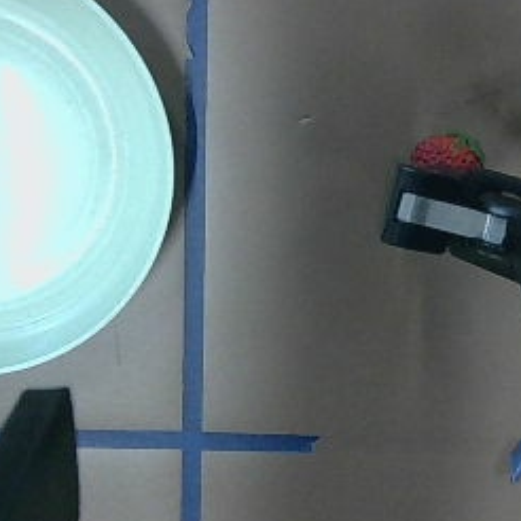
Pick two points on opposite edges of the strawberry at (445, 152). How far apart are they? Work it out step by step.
Actual span ≈ 3.0 cm
Endpoints: (414, 152), (481, 152)
Apparent span = 481 − 414 = 67 px
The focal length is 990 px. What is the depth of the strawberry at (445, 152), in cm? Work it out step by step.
Depth = focal length × actual span / apparent span = 990 × 3.0 / 67 = 44.3 cm
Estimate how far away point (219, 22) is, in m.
0.439
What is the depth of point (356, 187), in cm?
45.8
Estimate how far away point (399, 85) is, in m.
0.447
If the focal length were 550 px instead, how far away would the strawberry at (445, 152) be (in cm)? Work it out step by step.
Depth = focal length × actual span / apparent span = 550 × 3.0 / 67 = 24.6 cm
